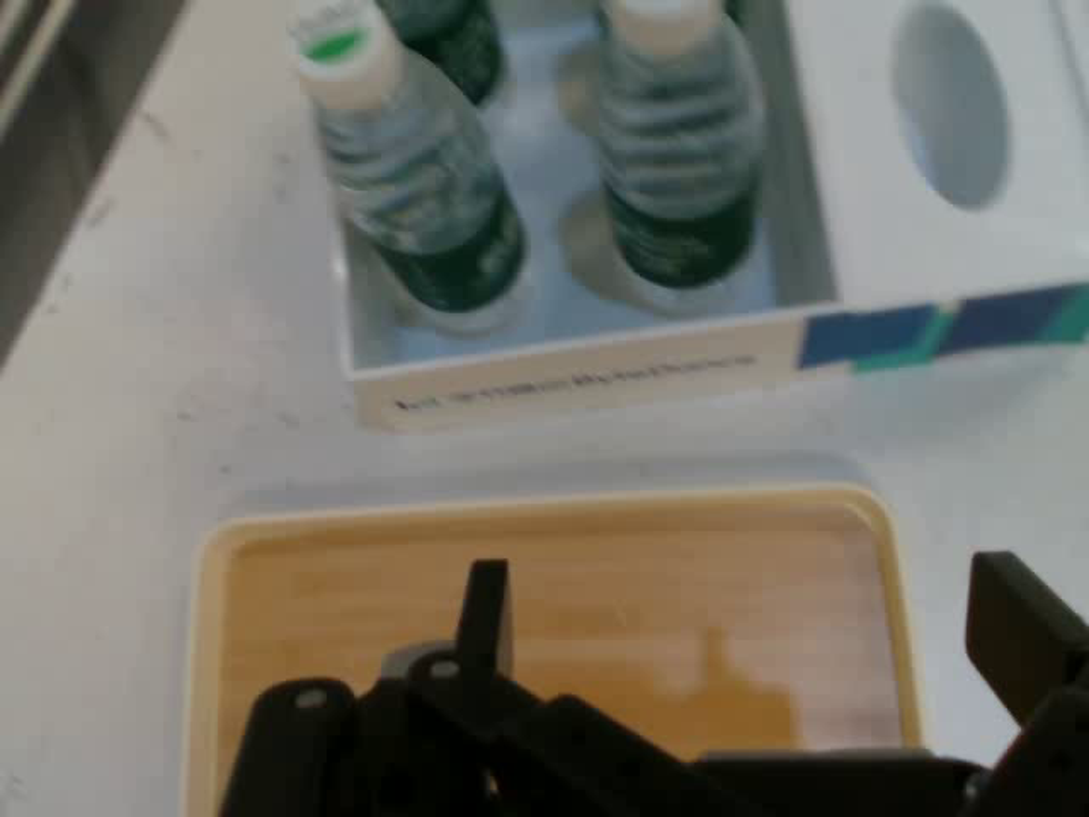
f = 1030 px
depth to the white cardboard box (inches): 15.1
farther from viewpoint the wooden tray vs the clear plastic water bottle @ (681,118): wooden tray
